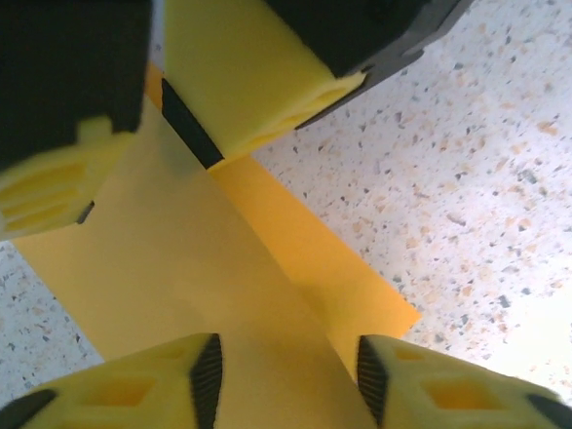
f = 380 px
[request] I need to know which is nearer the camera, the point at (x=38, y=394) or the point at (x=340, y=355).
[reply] The point at (x=38, y=394).
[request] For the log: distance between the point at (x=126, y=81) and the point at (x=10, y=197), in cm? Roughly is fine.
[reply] ~2 cm.
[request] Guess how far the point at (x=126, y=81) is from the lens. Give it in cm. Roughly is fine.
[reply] ~4 cm.
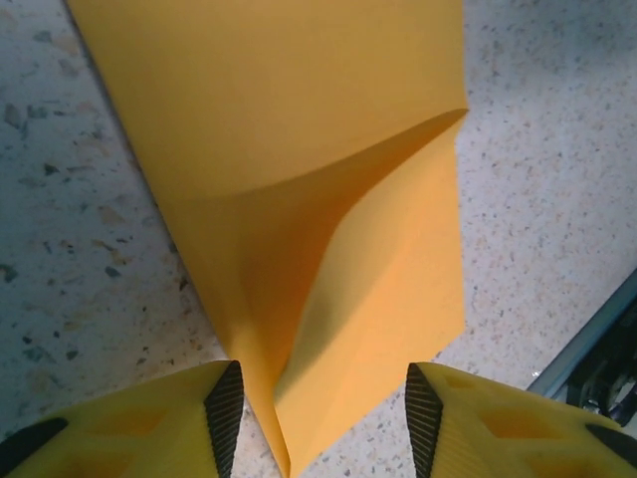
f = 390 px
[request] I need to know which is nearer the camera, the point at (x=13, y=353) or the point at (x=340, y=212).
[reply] The point at (x=13, y=353).
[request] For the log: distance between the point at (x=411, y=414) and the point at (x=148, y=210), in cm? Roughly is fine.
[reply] ~7 cm.
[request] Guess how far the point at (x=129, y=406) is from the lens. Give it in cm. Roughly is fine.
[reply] ~7 cm.
